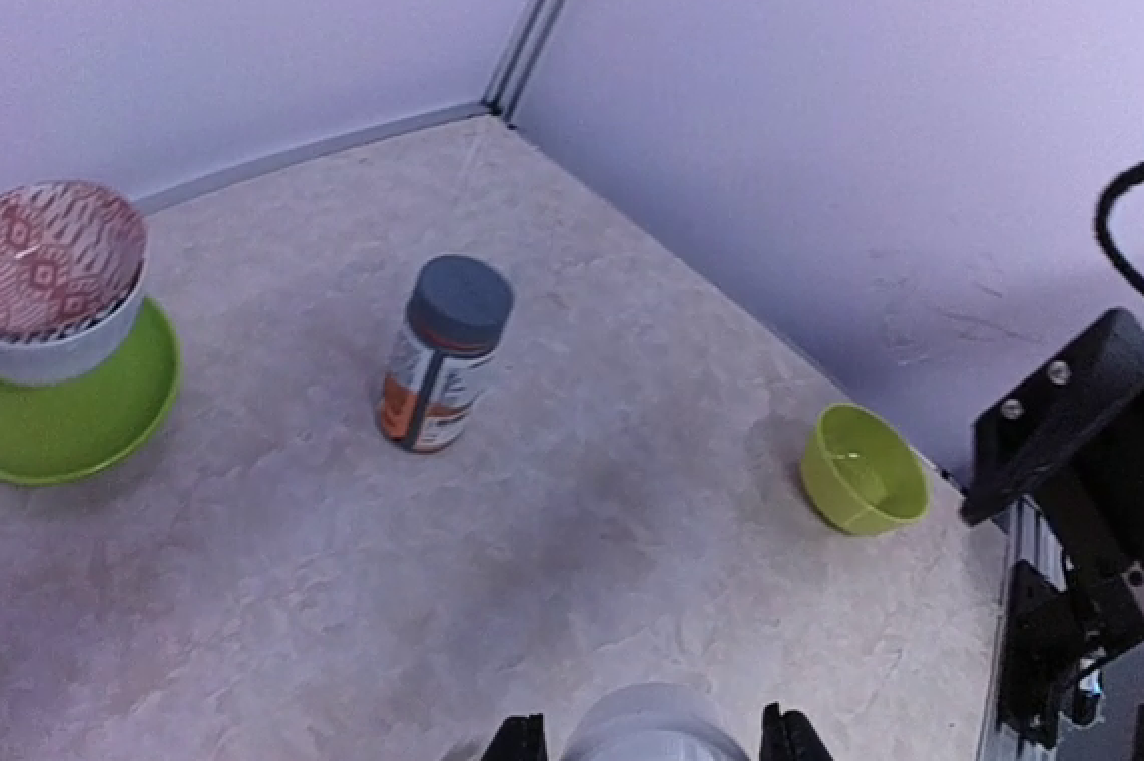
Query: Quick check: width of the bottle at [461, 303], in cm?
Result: 5.0 centimeters, roughly.
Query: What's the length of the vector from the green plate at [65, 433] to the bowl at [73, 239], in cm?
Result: The distance is about 11.3 centimeters.
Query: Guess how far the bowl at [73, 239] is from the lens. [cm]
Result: 30.3 centimeters.
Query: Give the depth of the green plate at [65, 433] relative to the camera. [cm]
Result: Approximately 28.2 centimeters.
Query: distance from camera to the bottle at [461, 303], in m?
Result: The depth is 0.336 meters.
